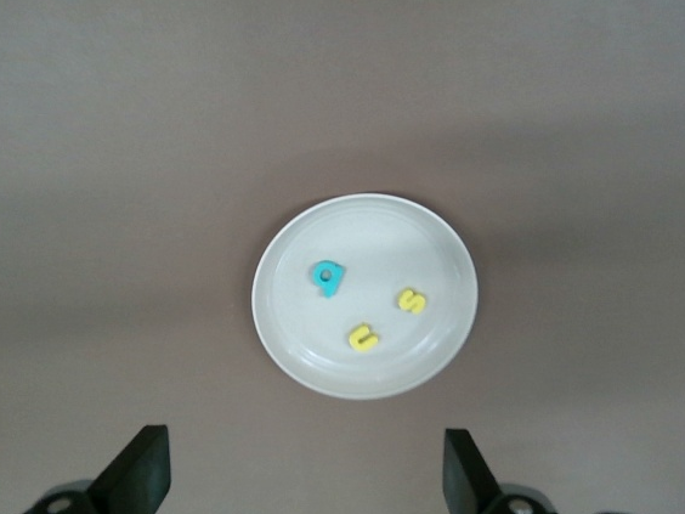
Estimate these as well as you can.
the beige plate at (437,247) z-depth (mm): 412
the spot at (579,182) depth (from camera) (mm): 407
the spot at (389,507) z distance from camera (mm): 526
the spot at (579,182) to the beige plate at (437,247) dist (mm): 135
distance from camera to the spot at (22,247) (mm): 410
